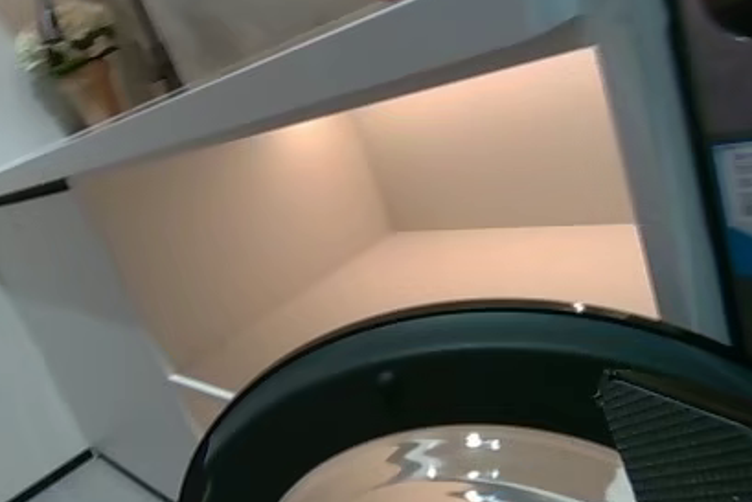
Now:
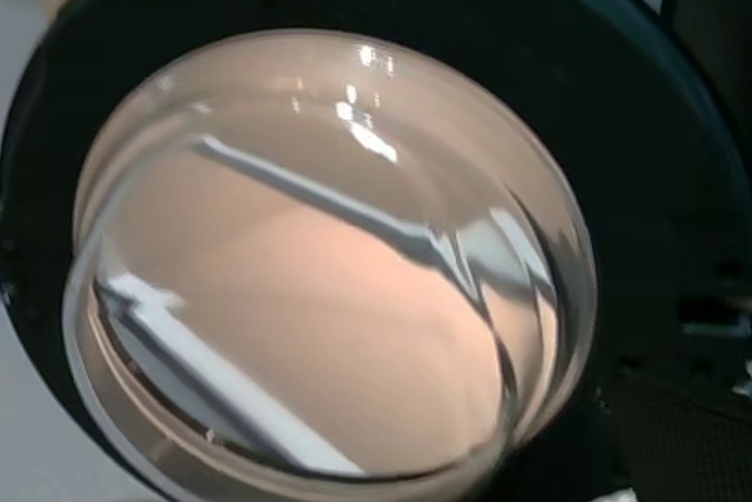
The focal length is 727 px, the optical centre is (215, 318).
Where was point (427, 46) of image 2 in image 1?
[540, 426]
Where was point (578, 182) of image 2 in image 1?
out of view
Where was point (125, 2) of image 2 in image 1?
[271, 426]
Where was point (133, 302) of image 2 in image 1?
out of view
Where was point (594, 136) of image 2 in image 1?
hidden
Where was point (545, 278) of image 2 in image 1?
out of view
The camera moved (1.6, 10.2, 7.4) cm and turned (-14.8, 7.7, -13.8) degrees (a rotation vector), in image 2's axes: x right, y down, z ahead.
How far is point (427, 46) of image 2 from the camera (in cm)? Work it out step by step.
Match in image 1: (540, 426)
Lens distortion: small
Corrected for the turn = (540, 426) rotated by (14.8, -7.7, 13.8) degrees = (414, 297)
Disparity in y = 297 − 46 = 251 px
Pixels from centre = 297 − 318 = -21 px
Depth = (focal length × move down − pixels from centre × move ahead) / disparity = (727 × 10.2 − (-21) × 7.4) / 251 = (7415.4 − (-155.4)) / 251 = 7570.8 / 251 = 30.2 cm
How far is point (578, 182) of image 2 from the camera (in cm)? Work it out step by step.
Match in image 1: out of view, so can't triangulate
Depth ≈ 31.0 cm
